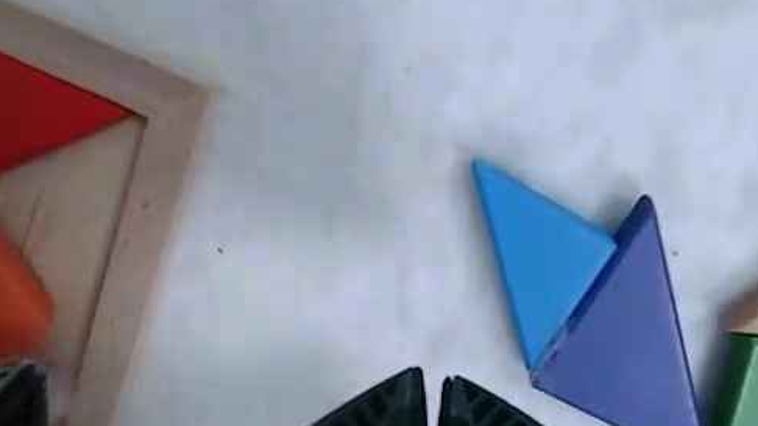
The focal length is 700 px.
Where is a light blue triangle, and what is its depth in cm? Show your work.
Pixel: (546, 259)
Edges: (499, 266), (610, 235)
Size in pixels = √((610 − 499)² + (266 − 235)²) = 115 px
Real size ≈ 2.3 cm
Depth = focal length × real size / size in pixels = 700 × 2.3 / 115 = 14.0 cm
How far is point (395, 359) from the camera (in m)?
0.162
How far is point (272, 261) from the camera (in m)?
0.155
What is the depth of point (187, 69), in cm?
14.0
